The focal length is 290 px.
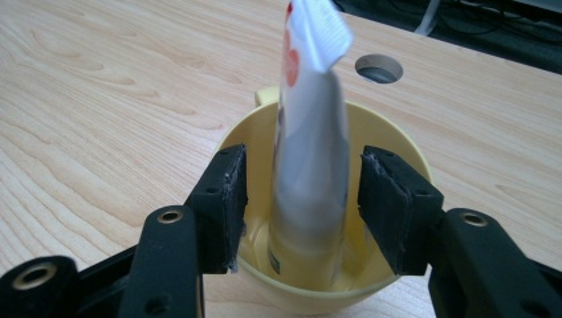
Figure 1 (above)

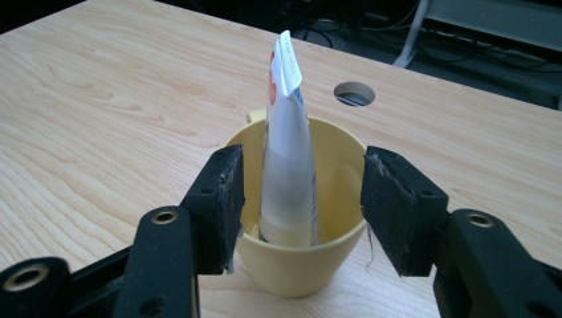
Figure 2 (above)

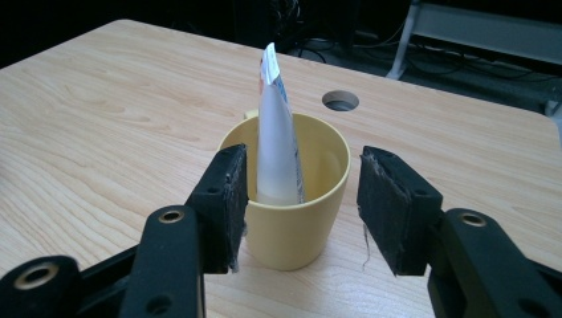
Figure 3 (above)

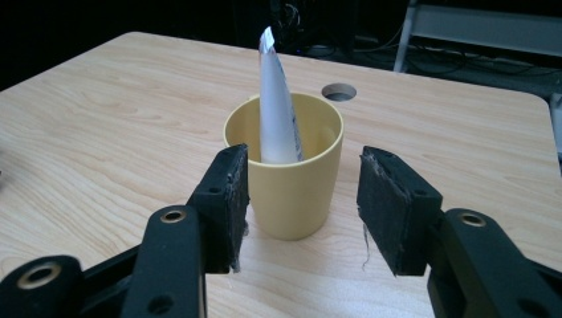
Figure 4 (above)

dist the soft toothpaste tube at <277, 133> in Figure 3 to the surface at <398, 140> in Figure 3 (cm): 22.4
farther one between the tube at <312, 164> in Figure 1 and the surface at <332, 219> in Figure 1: surface at <332, 219> in Figure 1
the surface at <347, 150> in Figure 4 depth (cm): 32.6
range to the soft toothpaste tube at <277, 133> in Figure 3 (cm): 15.5
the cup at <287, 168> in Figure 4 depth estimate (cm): 17.6
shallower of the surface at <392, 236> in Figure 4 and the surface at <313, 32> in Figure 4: surface at <392, 236> in Figure 4
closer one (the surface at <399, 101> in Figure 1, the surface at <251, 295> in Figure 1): surface at <251, 295> in Figure 1
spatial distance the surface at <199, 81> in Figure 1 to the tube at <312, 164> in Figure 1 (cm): 24.6
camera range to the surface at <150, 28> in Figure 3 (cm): 59.0
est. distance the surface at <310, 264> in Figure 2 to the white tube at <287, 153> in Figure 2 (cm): 5.4
